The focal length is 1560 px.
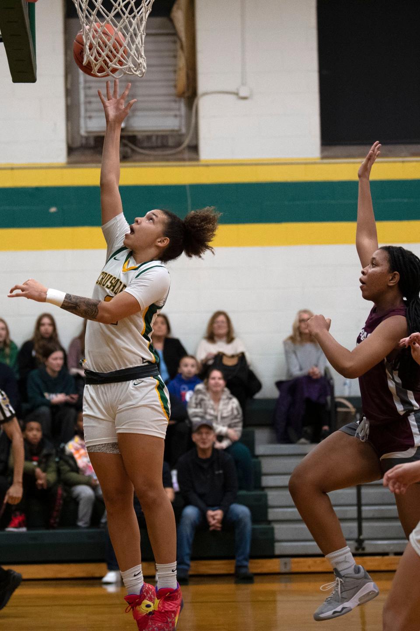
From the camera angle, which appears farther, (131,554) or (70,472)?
(70,472)

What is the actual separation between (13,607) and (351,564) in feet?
13.9

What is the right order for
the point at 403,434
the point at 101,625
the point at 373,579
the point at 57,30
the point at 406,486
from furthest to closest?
the point at 57,30 → the point at 373,579 → the point at 101,625 → the point at 403,434 → the point at 406,486

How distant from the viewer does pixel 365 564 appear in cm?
1362

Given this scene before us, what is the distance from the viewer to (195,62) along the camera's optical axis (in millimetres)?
18094

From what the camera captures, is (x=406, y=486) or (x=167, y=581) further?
(x=167, y=581)

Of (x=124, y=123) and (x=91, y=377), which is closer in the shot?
(x=91, y=377)

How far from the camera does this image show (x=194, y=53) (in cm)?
1814

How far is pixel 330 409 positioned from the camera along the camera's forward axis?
52.9ft

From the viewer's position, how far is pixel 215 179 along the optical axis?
17984 millimetres

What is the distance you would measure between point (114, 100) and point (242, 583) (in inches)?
227

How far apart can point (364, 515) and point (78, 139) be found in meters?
5.97

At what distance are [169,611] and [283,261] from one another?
10972 millimetres

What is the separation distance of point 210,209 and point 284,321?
33.1 feet

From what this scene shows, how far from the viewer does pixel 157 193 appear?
58.9 ft

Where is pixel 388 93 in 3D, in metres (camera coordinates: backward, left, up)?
(-18.20, -2.09, 2.59)

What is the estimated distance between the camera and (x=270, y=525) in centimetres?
1421

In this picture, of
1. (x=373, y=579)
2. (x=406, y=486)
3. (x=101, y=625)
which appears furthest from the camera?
(x=373, y=579)

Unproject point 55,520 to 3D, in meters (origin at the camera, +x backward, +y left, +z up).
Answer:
(-14.15, 1.40, -1.86)

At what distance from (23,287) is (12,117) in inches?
452

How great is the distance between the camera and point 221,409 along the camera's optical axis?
1534 cm

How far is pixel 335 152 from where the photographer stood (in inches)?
714

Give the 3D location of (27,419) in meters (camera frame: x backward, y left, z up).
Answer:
(-14.85, 1.74, -0.99)
